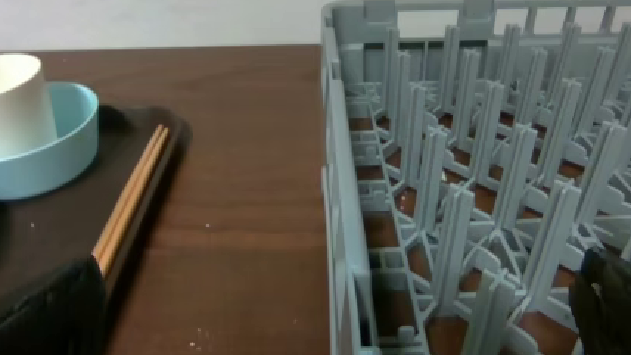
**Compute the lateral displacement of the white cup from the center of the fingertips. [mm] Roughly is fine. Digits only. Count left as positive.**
230

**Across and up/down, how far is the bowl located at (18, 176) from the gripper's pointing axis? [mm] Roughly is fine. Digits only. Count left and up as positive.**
[227, -108]

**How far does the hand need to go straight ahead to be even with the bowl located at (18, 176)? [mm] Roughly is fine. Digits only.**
222

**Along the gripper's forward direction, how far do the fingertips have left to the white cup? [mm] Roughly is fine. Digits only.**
230

